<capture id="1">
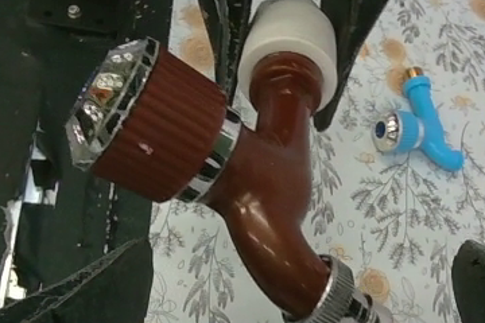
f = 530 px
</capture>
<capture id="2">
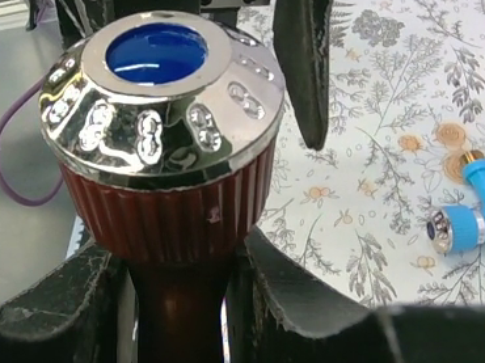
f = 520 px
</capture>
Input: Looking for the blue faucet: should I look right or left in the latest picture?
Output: right
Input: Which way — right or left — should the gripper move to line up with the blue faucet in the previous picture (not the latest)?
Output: right
